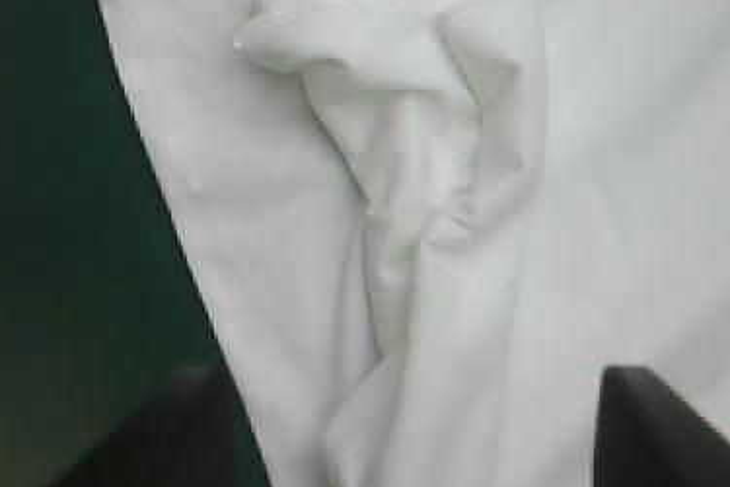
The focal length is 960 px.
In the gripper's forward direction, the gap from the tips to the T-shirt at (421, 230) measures 17.5 centimetres.
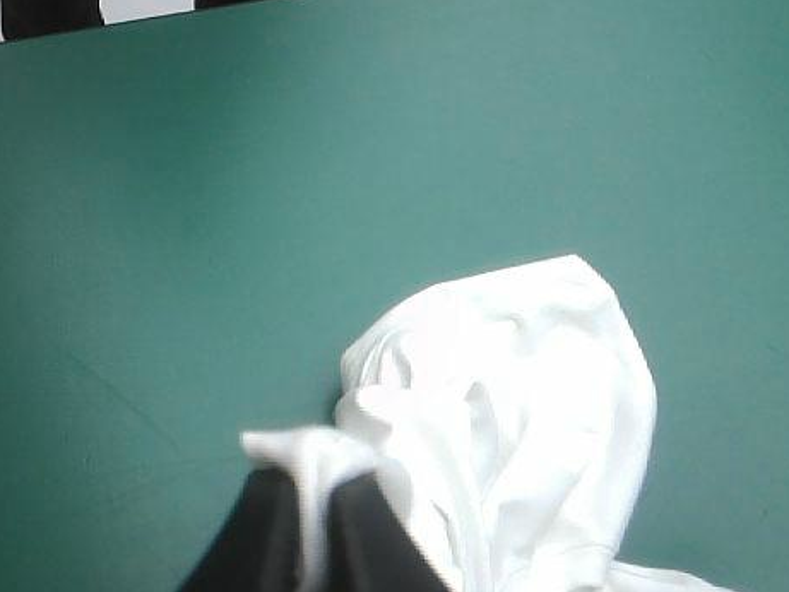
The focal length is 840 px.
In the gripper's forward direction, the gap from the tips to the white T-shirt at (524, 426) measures 27.8 centimetres.
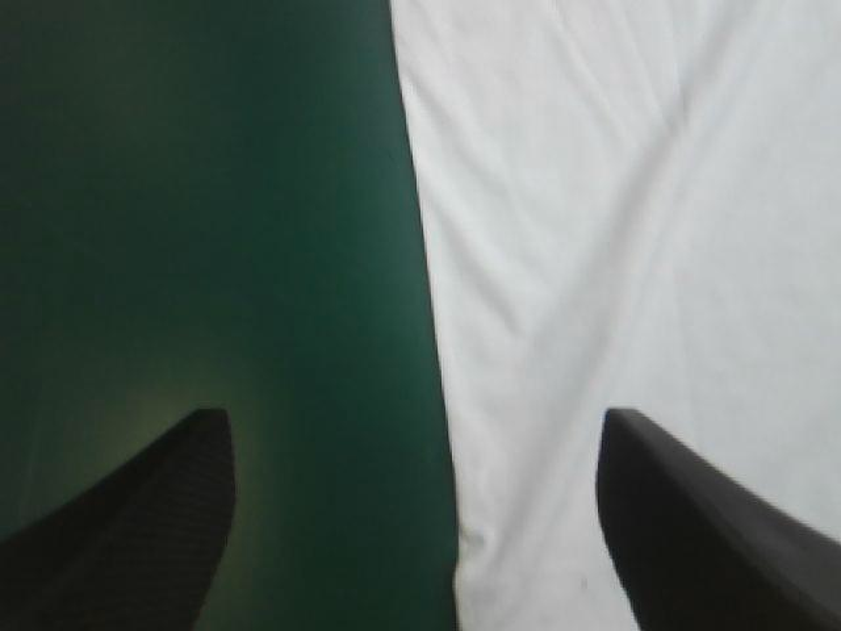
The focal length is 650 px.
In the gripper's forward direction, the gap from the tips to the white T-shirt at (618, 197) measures 20.0 centimetres.
